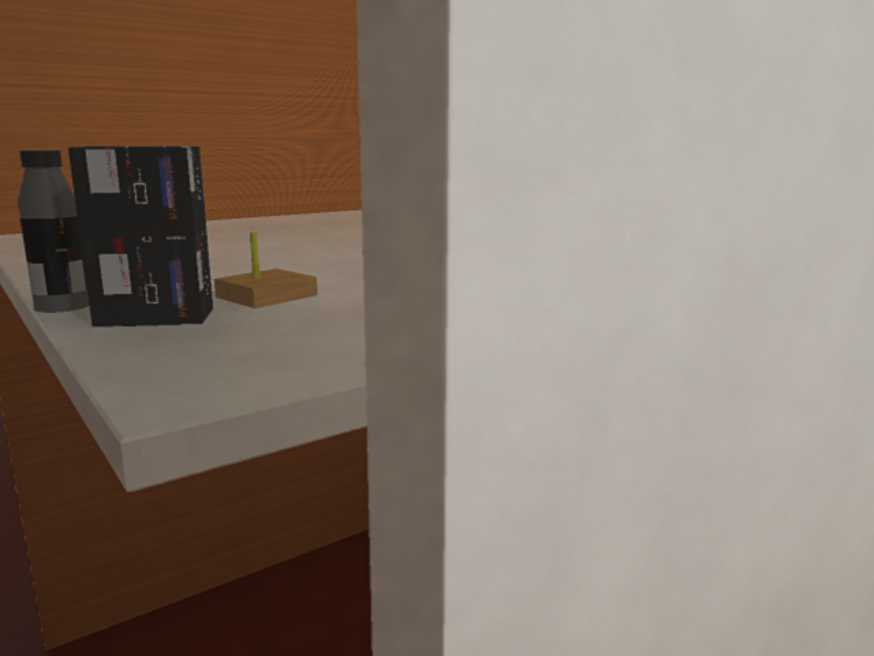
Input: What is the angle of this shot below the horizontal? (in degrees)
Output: 16°.
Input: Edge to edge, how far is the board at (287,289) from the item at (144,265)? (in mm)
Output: 26 mm.
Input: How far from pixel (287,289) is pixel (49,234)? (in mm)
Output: 197 mm.
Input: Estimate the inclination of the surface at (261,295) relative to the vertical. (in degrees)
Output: 0°.
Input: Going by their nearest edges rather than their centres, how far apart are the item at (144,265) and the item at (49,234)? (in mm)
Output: 34 mm.
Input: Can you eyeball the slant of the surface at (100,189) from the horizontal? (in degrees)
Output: 90°.
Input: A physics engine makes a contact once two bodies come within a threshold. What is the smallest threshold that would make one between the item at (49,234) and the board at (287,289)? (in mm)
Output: 107 mm.
